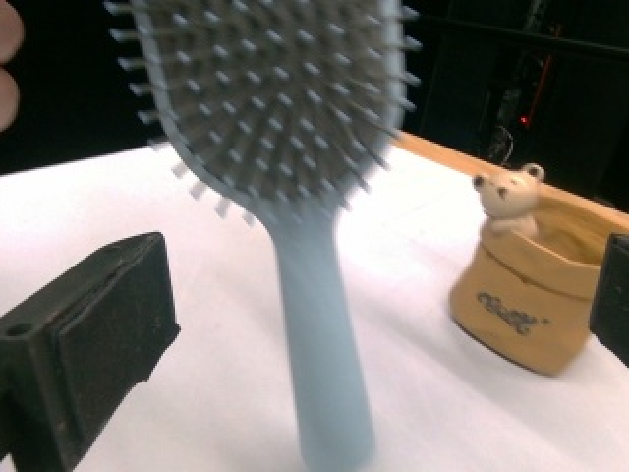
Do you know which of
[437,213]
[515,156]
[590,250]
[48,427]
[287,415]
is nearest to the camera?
[48,427]

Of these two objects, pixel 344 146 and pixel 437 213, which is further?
pixel 437 213

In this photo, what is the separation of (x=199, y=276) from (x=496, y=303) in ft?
0.626

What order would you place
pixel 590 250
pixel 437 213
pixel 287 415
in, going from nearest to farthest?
pixel 287 415 → pixel 590 250 → pixel 437 213

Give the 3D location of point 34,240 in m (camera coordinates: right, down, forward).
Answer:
(-0.206, 0.004, 0.329)

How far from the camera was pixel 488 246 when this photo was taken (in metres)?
0.225

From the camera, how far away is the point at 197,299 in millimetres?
277

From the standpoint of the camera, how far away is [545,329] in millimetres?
212

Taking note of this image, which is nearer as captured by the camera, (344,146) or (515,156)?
(344,146)

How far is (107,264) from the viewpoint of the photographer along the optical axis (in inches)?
2.96

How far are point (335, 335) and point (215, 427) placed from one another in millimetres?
92

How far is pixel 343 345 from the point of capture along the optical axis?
0.154 metres

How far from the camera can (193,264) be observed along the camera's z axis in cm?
30.8

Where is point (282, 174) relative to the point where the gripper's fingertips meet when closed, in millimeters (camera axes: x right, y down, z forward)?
(-26, -25, 18)

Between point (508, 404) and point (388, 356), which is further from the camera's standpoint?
point (388, 356)

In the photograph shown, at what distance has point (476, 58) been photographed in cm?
145.3

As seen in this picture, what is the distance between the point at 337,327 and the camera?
0.151 meters

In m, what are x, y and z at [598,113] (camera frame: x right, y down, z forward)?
(0.989, -0.428, 1.410)

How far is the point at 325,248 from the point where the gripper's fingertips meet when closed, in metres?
0.033

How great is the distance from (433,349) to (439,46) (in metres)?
1.320

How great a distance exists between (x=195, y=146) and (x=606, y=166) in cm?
164.8

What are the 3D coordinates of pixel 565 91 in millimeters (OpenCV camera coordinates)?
(961, -554, 1563)

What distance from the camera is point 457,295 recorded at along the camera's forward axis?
0.252 m

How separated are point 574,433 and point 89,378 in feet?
0.733

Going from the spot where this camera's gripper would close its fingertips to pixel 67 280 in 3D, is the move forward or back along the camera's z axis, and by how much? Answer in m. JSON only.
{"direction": "back", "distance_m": 0.041}

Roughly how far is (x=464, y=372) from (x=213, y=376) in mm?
136

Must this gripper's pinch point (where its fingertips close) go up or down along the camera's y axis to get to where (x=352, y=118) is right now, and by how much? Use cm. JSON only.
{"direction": "up", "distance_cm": 4.1}
